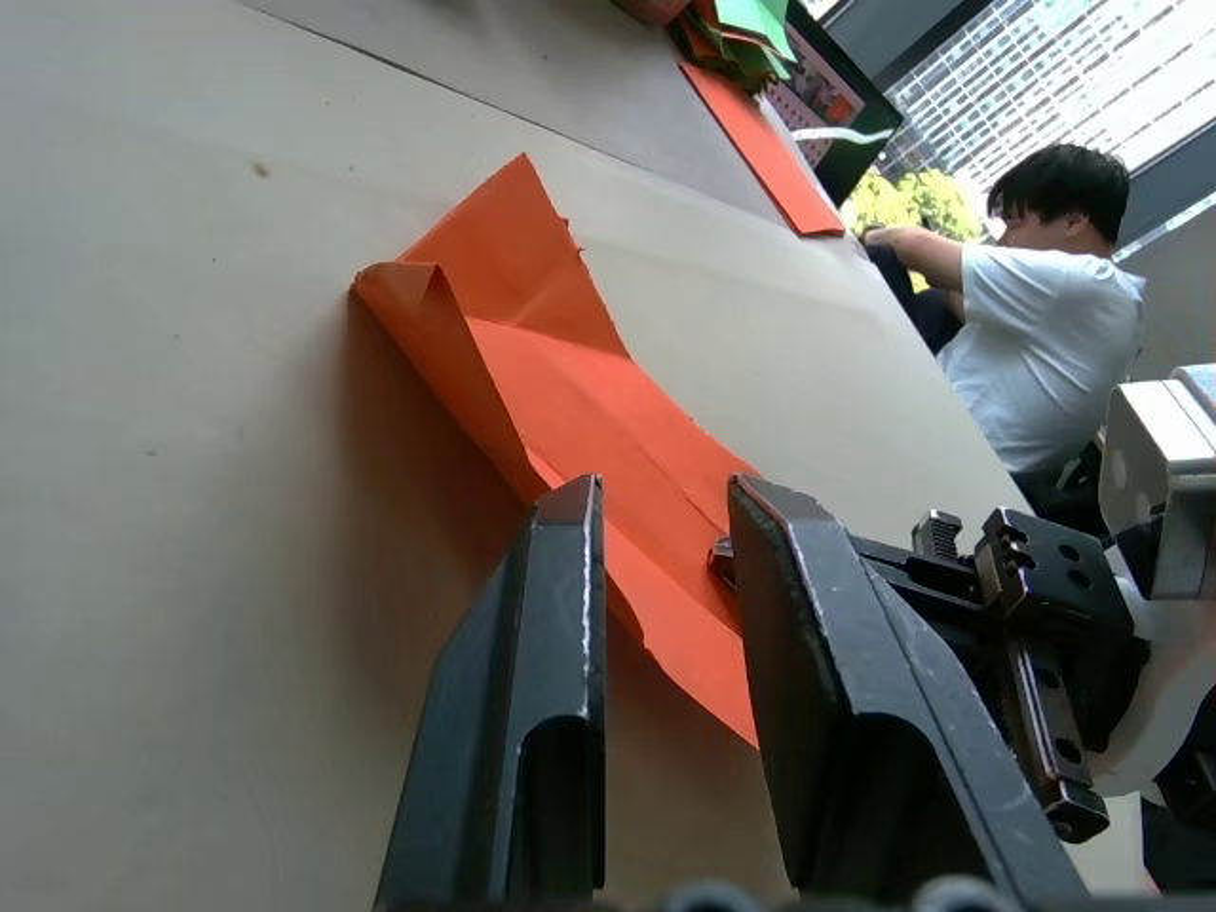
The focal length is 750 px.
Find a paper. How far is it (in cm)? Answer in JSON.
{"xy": [757, 141], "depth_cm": 56.7}
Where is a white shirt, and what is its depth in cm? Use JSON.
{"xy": [1036, 360], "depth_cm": 123.3}
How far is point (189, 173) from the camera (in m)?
0.157
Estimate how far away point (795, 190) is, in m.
0.571
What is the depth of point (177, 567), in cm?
11.6
